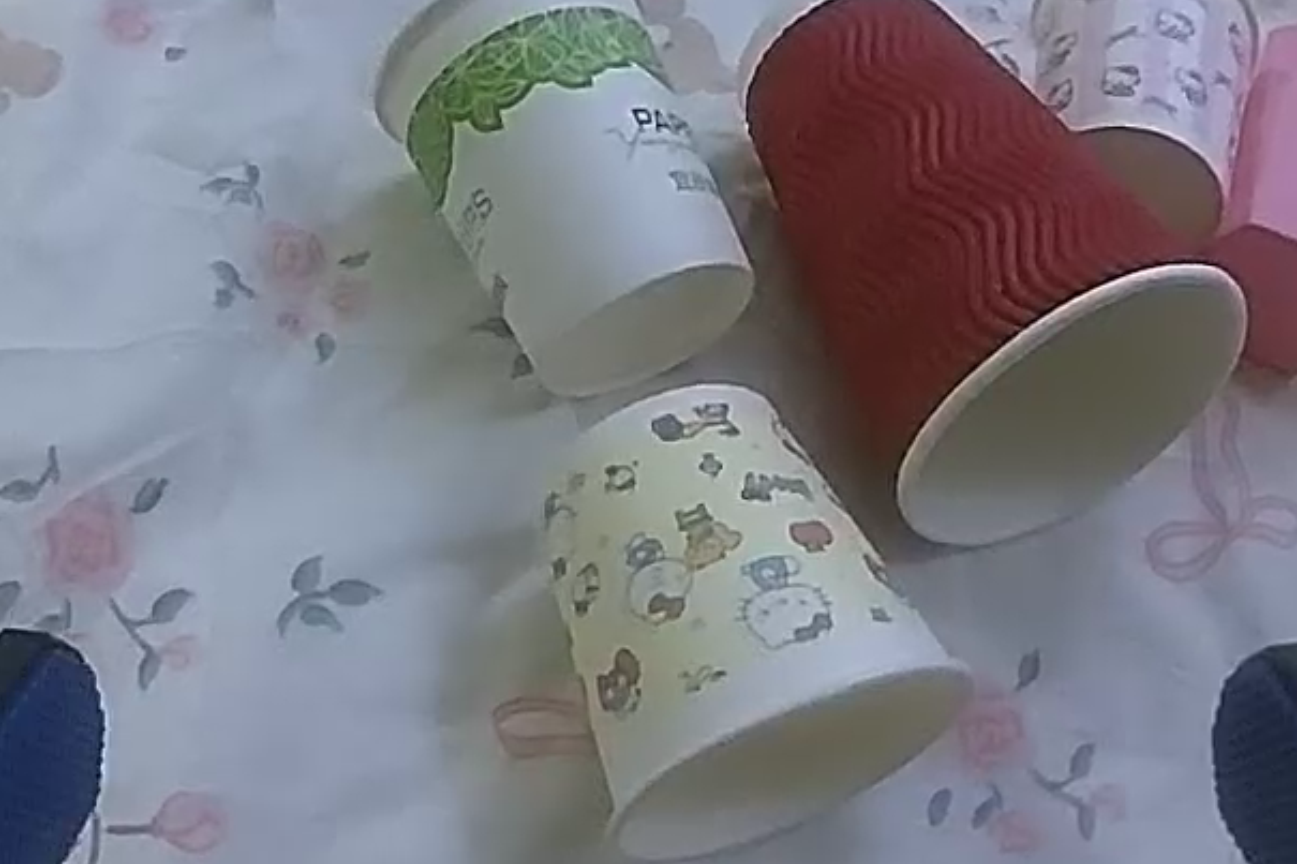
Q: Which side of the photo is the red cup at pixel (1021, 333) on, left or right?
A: right
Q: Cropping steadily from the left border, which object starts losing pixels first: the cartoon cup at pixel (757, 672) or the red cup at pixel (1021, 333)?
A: the cartoon cup
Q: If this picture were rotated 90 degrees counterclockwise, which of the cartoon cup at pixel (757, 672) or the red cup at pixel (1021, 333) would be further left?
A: the red cup
